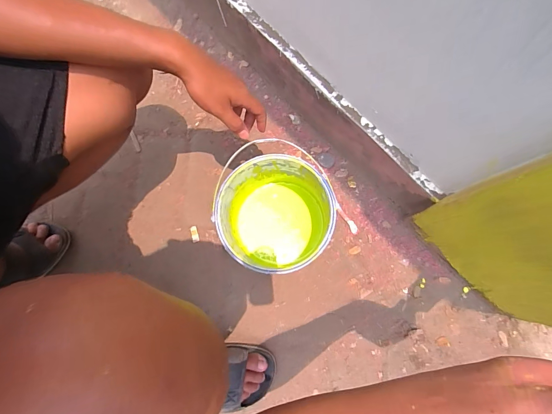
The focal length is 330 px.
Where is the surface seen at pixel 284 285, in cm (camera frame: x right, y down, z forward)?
(1.7, 15.9, 66.9)

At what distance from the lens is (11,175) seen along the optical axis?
1.306 ft

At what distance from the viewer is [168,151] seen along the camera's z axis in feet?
2.367

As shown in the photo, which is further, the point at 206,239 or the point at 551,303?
the point at 206,239

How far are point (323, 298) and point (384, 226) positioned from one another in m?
0.189

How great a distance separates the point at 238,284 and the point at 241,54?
1.642ft

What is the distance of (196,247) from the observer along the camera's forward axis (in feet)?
2.254

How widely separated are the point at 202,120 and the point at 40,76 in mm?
369

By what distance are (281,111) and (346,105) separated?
0.658ft

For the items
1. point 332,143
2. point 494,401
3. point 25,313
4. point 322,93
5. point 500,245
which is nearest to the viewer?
point 25,313

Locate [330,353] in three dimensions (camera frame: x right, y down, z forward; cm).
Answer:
(10.6, 28.3, 64.1)

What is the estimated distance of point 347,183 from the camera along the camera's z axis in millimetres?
684

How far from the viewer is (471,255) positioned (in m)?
0.548

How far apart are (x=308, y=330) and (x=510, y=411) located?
1.473 feet

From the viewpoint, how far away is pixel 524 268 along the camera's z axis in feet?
1.492

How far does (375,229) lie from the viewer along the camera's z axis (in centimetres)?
67.1

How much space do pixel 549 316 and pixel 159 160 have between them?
750 mm

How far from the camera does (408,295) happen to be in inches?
25.54

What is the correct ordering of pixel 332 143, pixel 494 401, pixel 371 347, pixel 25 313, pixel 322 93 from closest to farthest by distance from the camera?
1. pixel 25 313
2. pixel 494 401
3. pixel 322 93
4. pixel 371 347
5. pixel 332 143

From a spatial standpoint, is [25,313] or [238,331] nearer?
[25,313]

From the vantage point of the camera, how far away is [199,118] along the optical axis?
0.734m

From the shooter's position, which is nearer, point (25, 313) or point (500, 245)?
point (25, 313)

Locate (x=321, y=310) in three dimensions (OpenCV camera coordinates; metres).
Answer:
(0.089, 0.204, 0.654)
